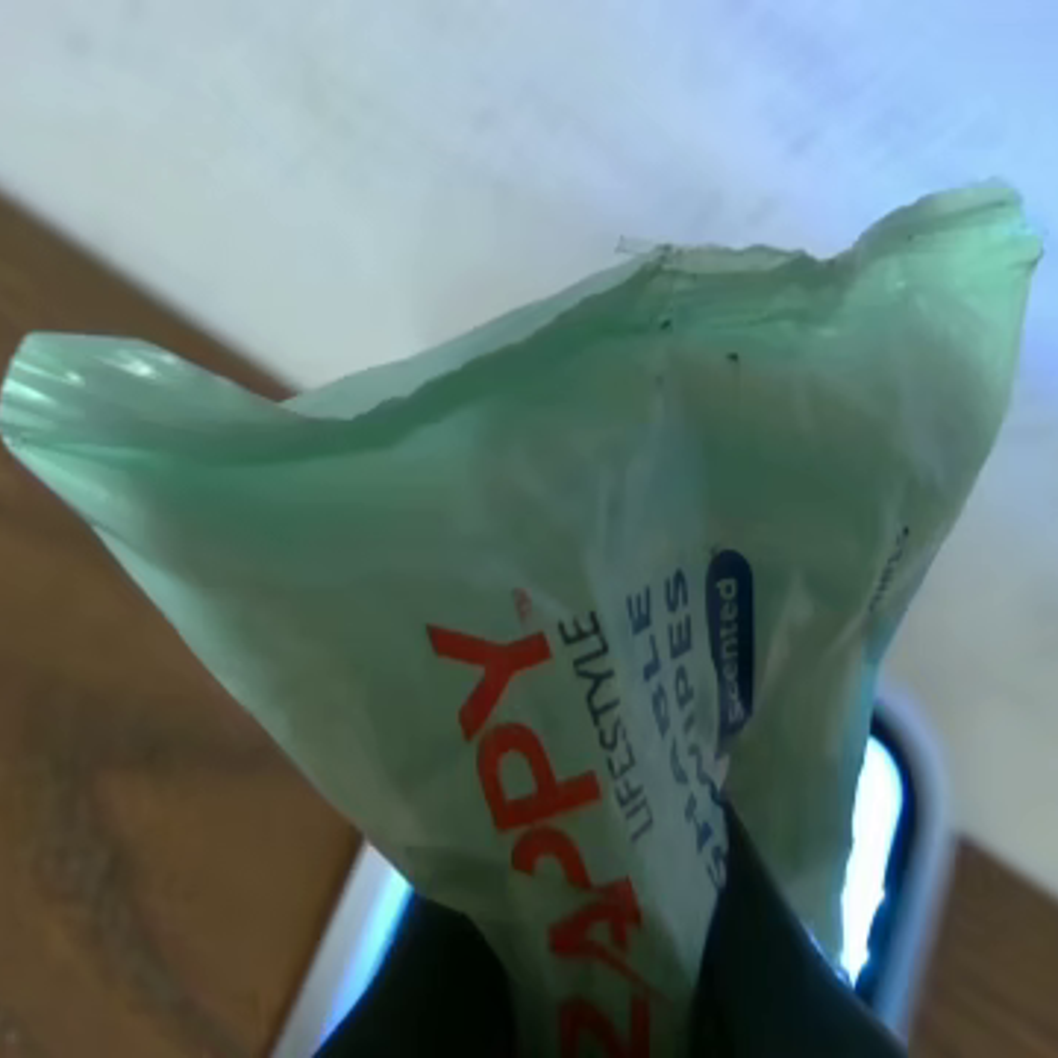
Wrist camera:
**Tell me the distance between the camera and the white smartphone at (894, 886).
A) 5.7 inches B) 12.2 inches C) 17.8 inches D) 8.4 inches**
A)

